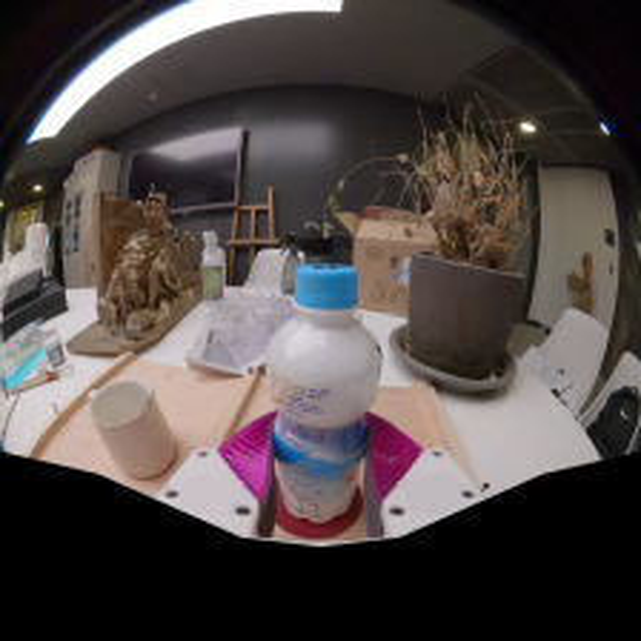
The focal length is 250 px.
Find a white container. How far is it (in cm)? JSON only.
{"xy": [324, 367], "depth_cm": 9.5}
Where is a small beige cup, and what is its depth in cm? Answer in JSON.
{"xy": [141, 444], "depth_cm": 16.4}
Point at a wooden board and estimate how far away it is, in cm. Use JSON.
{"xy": [196, 404], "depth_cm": 30.6}
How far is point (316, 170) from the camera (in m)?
2.08
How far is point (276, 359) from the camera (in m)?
0.10
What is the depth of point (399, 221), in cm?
76.6
